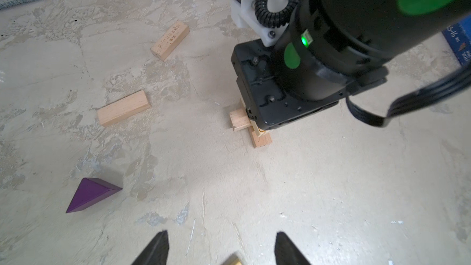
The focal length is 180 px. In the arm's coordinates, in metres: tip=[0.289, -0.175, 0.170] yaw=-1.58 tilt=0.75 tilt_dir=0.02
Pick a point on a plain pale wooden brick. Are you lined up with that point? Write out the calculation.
Plain pale wooden brick: at (114, 112)
Going straight down, the gripper lands at: (222, 195)
Error right in the image ≈ -0.162 m
Error up in the image ≈ 0.113 m
Image right, in the arm's axes = (cos(yaw), sin(yaw)) = (cos(-1.58), sin(-1.58)) = (-0.009, -1.000)
Image up, in the arm's axes = (-sin(yaw), cos(yaw)) = (1.000, -0.009)
Move = error right · image right + error up · image up = -0.162 · (-0.009, -1.000) + 0.113 · (1.000, -0.009) = (0.114, 0.161) m
Goal = tip + move = (0.289, -0.175) + (0.114, 0.161) = (0.403, -0.014) m
Length of the move = √(0.114² + 0.161²) = 0.197 m
Lined up (within 0.02 m)? 0.197 ≥ 0.02, so no
